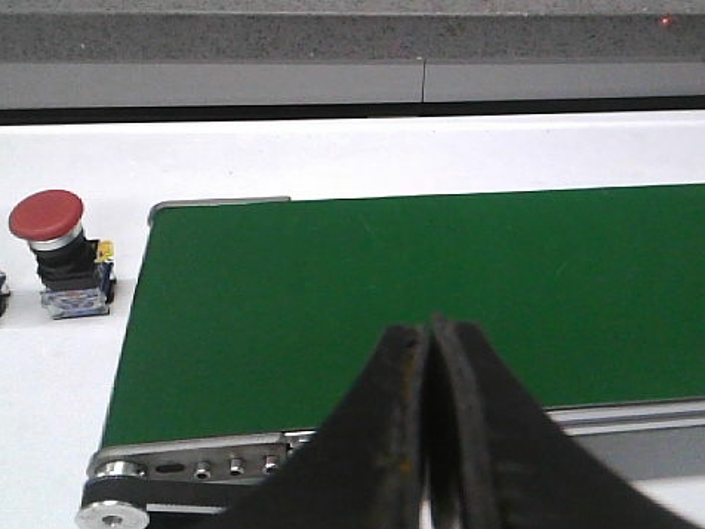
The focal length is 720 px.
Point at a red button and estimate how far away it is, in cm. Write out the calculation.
Location: (46, 215)
Edges: (11, 215), (80, 215)
Size in the image = 80 - 11 = 69 px
Real size ≈ 3.7 cm
Depth = focal length * real size / size in the image = 720 * 3.7 / 69 = 38.6 cm
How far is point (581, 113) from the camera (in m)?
0.631
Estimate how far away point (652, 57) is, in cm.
59.5
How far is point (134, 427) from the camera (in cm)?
31.3
